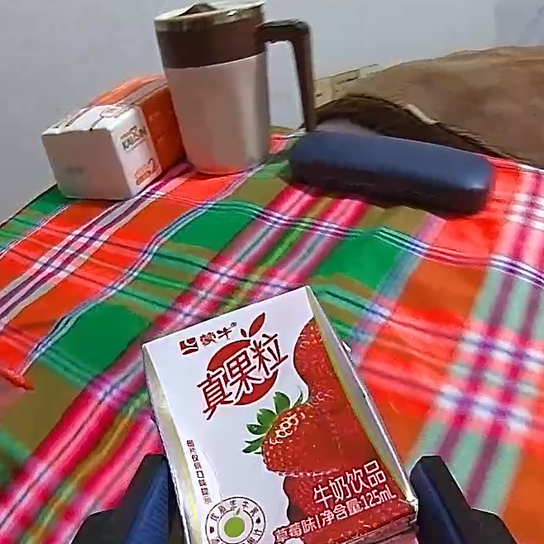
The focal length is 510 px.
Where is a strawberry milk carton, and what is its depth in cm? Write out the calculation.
Pixel: (297, 496)
Edges: (176, 490), (375, 412)
Size in pixels = √((375 − 176)² + (490 − 412)²) = 214 px
True size ≈ 4.8 cm
Distance = focal length × true size ÷ size in pixels = 510 × 4.8 ÷ 214 = 11.4 cm
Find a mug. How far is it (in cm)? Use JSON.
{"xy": [214, 45], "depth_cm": 33.4}
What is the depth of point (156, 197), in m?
0.393
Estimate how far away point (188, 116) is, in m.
0.380
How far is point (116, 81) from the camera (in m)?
0.893
